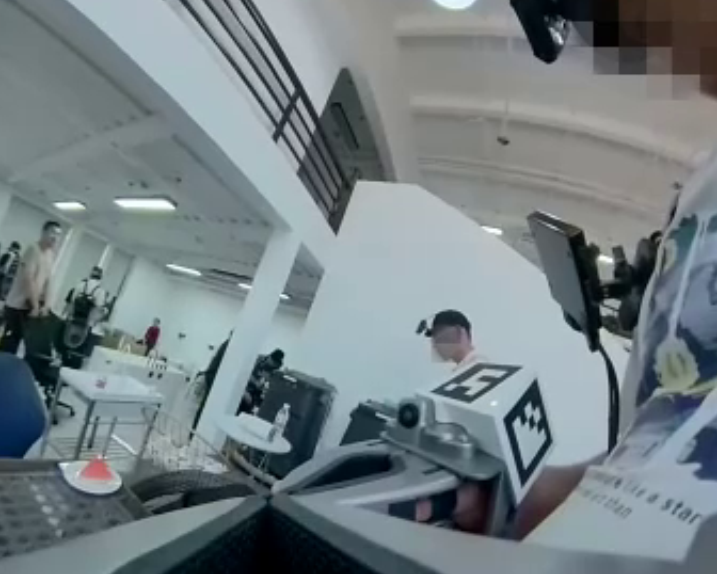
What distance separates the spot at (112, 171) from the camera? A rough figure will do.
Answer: Roughly 323 centimeters
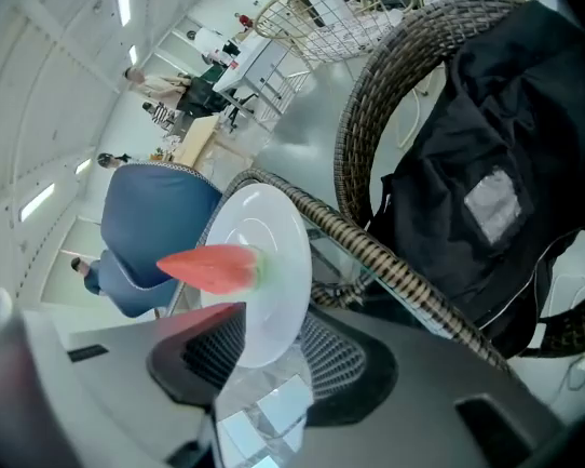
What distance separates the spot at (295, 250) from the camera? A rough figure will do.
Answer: Roughly 10 centimeters
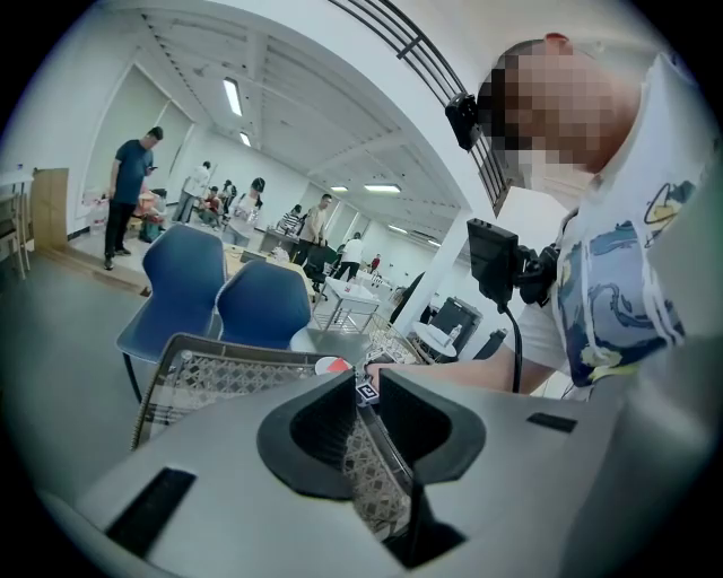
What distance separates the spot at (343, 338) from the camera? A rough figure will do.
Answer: Roughly 208 centimeters
